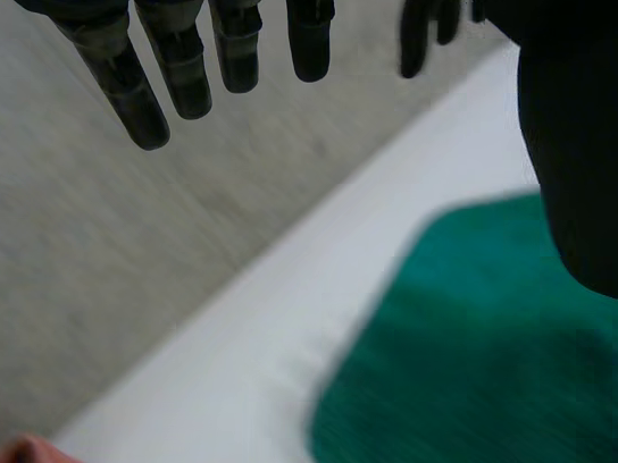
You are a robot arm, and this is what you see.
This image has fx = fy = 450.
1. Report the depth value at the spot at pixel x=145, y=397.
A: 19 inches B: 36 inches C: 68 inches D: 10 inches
A
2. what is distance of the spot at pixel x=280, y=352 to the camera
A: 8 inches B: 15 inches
B
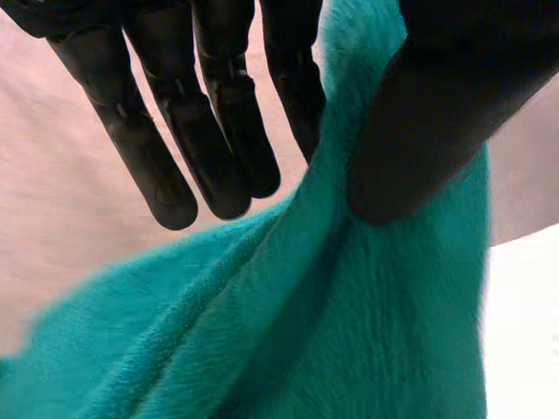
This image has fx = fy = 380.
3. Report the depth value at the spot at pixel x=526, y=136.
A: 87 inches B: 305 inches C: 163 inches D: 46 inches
D
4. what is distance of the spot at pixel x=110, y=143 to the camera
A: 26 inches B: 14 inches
A
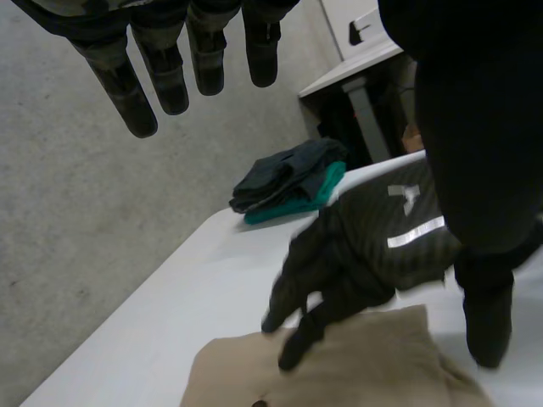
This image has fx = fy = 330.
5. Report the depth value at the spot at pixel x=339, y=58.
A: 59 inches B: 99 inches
B
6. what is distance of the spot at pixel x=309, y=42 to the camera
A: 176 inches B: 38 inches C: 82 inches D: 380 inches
C
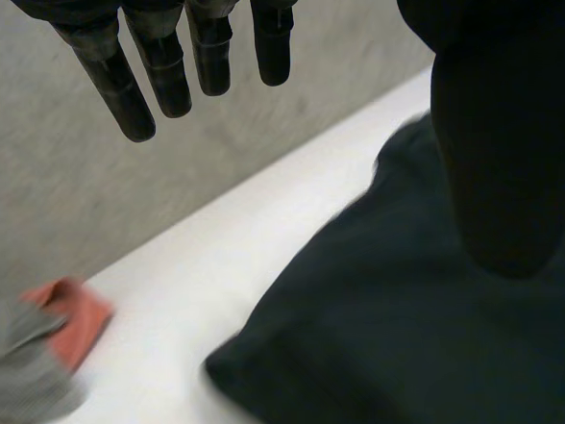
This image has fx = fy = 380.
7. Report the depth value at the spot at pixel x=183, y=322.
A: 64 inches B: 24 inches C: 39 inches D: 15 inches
D
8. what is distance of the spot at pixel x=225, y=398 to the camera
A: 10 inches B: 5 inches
A
